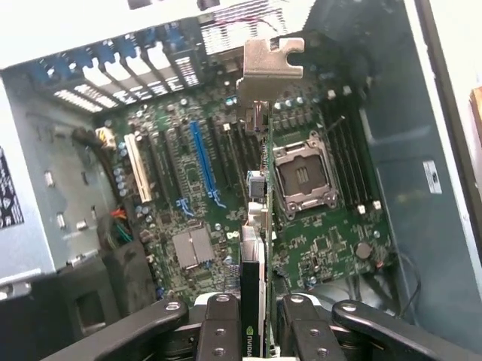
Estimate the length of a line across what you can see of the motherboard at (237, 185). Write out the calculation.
Physical span ≈ 31.9 cm
Endpoints: (116, 213), (369, 156)
Span in pixels = √((369 − 116)² + (213 − 156)²) = 259 px
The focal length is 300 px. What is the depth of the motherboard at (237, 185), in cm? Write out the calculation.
Depth = focal length × physical span ÷ span in pixels = 300 × 31.9 ÷ 259 = 36.9 cm
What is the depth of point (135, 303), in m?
0.297
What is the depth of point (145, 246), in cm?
37.8
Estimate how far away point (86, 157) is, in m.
0.335
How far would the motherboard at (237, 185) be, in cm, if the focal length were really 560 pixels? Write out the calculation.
Depth = focal length × physical span ÷ span in pixels = 560 × 31.9 ÷ 259 = 69.0 cm
